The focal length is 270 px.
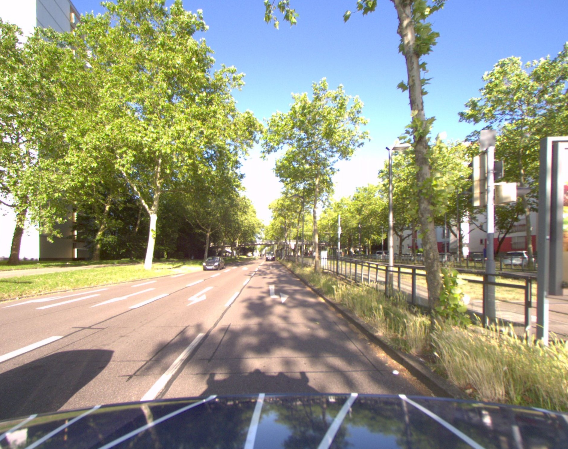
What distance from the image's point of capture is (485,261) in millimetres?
5937

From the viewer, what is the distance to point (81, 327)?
6.17m

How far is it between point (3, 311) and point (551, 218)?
13409mm

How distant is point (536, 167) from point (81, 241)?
47157mm

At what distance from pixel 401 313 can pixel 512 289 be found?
255cm

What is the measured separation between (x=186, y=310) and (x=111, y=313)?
2301 mm

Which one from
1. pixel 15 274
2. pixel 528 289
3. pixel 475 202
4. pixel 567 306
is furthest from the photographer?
pixel 15 274

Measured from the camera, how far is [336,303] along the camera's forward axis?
25.3 ft

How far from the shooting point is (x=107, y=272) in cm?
1773

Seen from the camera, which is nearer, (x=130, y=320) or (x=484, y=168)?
(x=484, y=168)

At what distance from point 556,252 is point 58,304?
13.1 meters

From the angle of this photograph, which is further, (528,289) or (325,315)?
(325,315)

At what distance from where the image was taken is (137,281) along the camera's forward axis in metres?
16.5

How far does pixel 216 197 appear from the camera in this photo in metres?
27.6

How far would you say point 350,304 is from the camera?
695 centimetres

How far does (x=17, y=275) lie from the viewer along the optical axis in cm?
1392

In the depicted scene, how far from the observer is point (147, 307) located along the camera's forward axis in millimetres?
8738

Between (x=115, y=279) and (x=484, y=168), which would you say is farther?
(x=115, y=279)

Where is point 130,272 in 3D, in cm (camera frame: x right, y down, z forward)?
(-1135, 349, 1882)

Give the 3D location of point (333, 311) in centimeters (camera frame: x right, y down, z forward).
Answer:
(126, 231, 715)

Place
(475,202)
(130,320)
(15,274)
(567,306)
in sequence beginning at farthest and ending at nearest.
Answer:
(15,274) > (130,320) > (475,202) > (567,306)

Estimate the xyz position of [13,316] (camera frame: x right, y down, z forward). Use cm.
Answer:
(-820, 272, 729)

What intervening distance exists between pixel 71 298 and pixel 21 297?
5.57 feet
